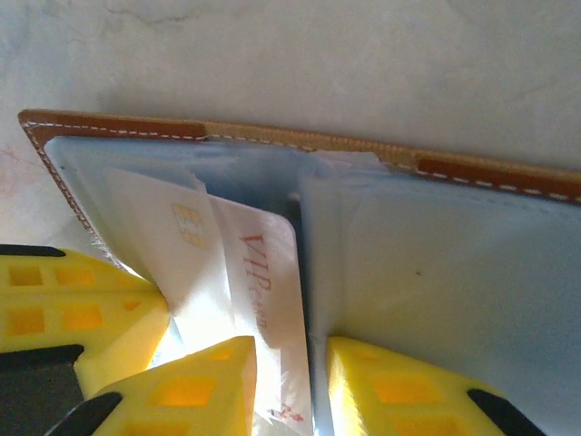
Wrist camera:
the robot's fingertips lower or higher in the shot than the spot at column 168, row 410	higher
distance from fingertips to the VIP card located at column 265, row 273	3 cm
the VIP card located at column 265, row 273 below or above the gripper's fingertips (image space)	above
